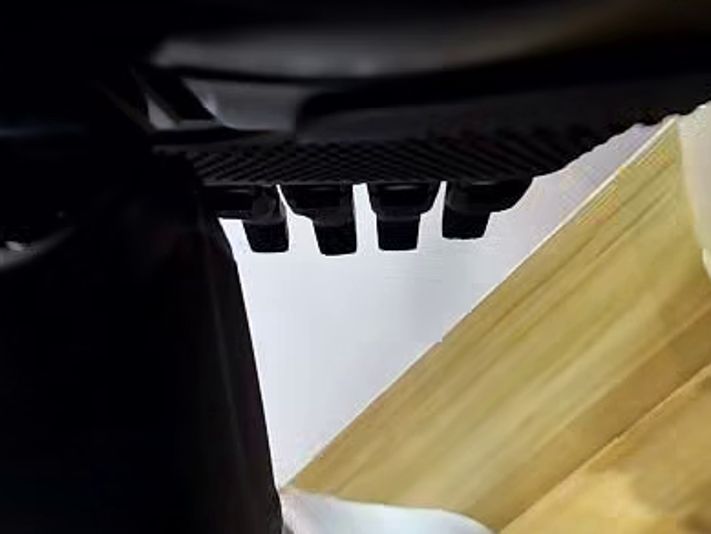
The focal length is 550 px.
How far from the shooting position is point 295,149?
0.215 ft

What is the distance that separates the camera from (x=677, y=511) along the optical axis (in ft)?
0.29

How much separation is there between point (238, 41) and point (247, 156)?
0.02m

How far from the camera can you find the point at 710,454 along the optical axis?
0.313ft

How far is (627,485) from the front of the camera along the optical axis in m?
0.10

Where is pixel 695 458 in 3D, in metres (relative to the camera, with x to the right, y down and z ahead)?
(0.061, 0.035, 0.098)

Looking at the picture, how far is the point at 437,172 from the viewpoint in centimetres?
7.3

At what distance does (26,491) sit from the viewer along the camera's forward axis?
0.05 m

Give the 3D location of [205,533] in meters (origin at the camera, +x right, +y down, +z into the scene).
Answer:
(-0.016, 0.029, 0.057)

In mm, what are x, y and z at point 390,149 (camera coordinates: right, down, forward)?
(4, -14, 66)

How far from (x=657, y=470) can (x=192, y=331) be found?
9.4 centimetres

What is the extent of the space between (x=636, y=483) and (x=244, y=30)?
0.342 ft

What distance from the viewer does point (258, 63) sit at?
0.05 m

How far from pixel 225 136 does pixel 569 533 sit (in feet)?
0.32

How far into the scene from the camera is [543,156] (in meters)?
0.07

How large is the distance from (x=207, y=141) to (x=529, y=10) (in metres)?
0.04

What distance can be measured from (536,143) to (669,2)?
2.3cm

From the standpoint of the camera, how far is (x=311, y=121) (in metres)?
0.06
